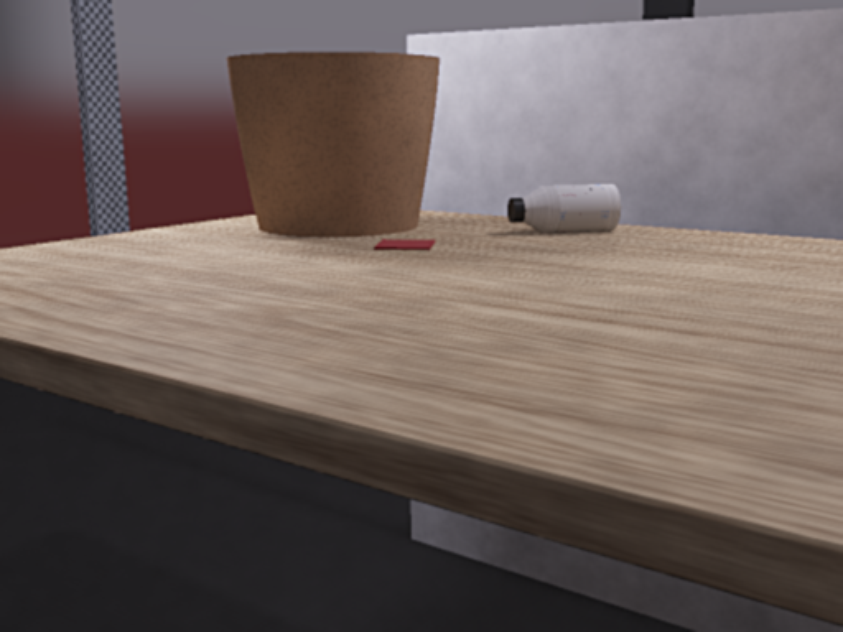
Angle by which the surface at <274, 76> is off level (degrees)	85
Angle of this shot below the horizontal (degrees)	13
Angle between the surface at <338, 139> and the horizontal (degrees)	82
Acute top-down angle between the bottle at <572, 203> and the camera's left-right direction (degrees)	13
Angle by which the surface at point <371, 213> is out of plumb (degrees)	10
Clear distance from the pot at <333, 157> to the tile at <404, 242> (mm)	48
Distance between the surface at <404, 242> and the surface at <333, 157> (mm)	130
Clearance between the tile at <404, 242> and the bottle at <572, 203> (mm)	107
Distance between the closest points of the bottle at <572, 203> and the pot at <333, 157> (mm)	110
